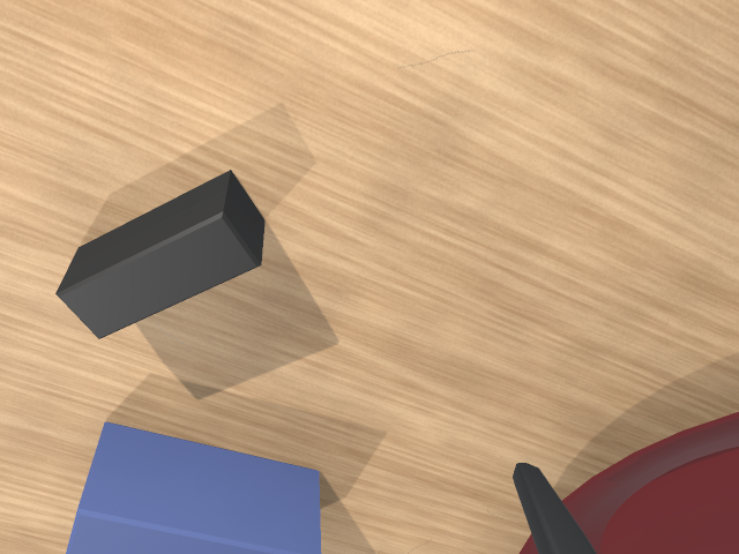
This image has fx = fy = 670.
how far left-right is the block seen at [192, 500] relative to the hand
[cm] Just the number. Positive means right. -2.2
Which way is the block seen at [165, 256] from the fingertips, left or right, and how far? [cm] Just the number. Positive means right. -2.0
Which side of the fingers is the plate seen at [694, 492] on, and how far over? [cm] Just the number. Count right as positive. 17.2
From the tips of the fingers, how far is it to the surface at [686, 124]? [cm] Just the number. 15.4
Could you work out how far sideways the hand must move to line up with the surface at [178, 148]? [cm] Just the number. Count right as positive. -1.8
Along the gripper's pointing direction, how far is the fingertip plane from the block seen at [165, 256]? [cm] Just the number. 7.5
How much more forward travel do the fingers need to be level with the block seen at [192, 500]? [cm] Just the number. 7.4
